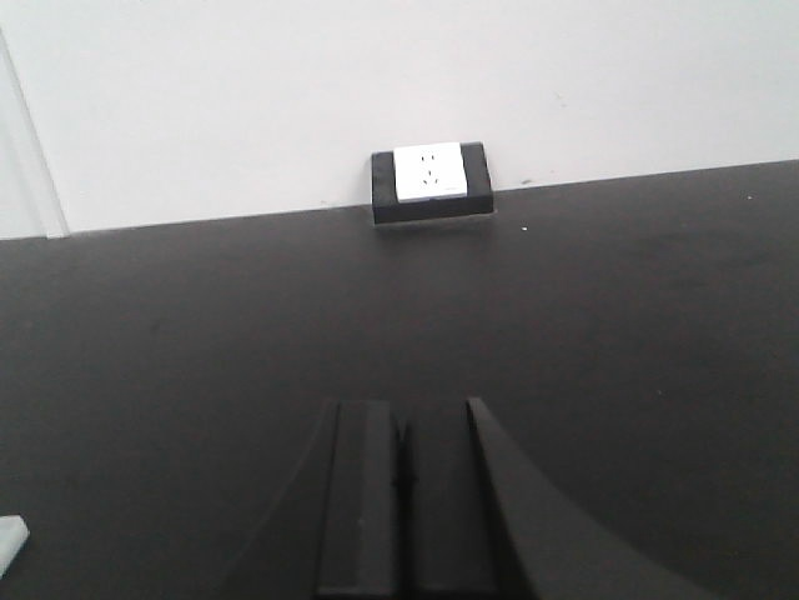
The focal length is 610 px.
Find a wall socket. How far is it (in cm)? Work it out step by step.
Pixel: (428, 171)
Edge pixels: (394, 175), (464, 168)
Span in pixels = sqrt((464 - 394)^2 + (175 - 168)^2) = 70 px
Real span ≈ 8.7 cm
Distance from the camera = focal length * real span / span in pixels = 610 * 8.7 / 70 = 75.8 cm
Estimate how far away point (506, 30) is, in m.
0.750
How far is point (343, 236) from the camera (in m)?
0.730
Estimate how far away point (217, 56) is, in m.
0.758
